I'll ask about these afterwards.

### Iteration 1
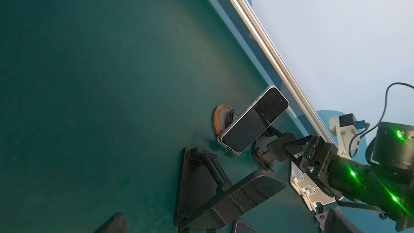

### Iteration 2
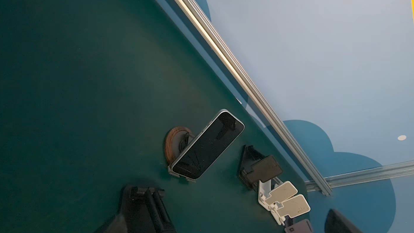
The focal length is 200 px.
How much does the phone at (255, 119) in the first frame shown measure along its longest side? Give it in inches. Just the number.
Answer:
5.7
